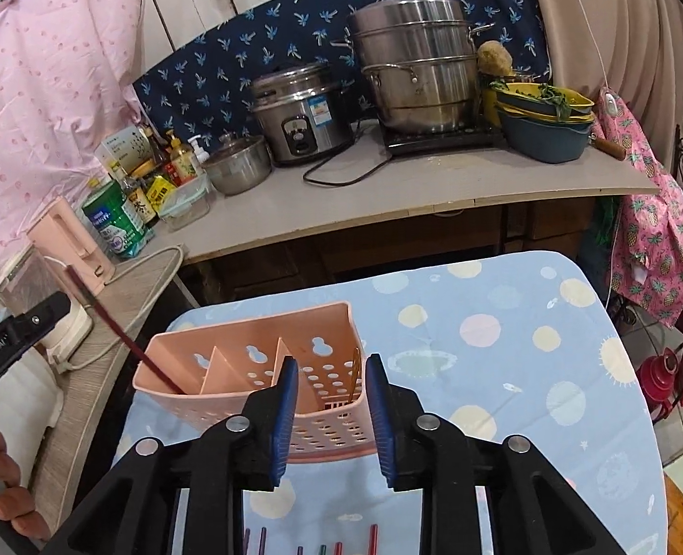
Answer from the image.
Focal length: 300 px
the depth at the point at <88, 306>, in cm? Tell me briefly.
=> Its depth is about 51cm.
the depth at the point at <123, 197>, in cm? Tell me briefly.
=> Its depth is about 63cm.
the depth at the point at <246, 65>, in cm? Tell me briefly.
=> Its depth is about 78cm.
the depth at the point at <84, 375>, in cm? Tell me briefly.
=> Its depth is about 35cm.
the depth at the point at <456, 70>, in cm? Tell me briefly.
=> Its depth is about 49cm.
